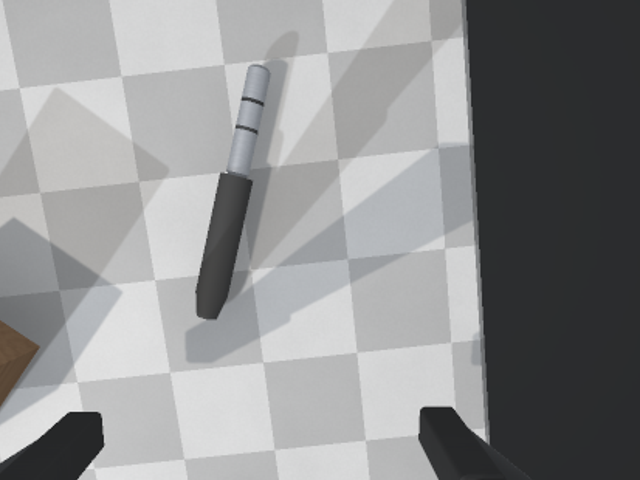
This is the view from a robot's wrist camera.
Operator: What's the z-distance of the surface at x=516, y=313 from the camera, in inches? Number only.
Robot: 40.1
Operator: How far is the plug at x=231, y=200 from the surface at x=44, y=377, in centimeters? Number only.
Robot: 8.3
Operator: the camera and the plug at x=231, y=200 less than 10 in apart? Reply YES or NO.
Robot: YES
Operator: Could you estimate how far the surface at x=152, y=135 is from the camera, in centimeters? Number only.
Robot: 13.1
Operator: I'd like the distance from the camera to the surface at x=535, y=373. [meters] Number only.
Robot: 1.026
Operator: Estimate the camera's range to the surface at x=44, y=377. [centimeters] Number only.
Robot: 13.3
